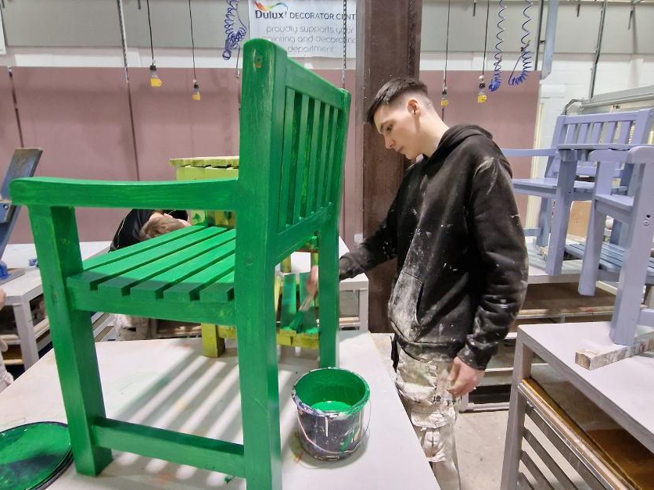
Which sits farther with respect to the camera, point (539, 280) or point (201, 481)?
point (539, 280)

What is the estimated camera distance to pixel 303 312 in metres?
1.16

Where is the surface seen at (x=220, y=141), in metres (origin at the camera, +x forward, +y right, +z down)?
(2.74, -0.78, -0.76)

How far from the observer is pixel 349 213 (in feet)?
9.29

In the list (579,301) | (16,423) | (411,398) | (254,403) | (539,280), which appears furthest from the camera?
(579,301)

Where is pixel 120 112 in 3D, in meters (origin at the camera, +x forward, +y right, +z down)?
(2.64, -1.45, -0.93)

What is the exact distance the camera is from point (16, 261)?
2062 mm

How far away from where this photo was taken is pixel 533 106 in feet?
9.59

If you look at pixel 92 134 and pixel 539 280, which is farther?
pixel 92 134

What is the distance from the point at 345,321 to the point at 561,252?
3.48 feet

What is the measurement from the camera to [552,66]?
11.1 feet

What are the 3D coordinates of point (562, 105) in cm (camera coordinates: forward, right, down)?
(348, 218, -130)

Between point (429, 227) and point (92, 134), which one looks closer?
point (429, 227)

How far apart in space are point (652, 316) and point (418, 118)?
34.9 inches

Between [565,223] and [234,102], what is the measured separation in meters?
2.20

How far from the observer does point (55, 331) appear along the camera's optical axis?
2.23ft

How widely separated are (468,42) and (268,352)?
3.39 meters

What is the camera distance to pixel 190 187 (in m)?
0.58

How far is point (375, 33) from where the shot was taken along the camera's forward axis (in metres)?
1.60

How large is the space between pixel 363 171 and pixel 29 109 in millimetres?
2429

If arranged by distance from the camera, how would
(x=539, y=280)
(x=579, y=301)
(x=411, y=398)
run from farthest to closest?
(x=579, y=301), (x=539, y=280), (x=411, y=398)

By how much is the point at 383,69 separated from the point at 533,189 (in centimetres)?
101

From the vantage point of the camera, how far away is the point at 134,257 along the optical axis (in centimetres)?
81
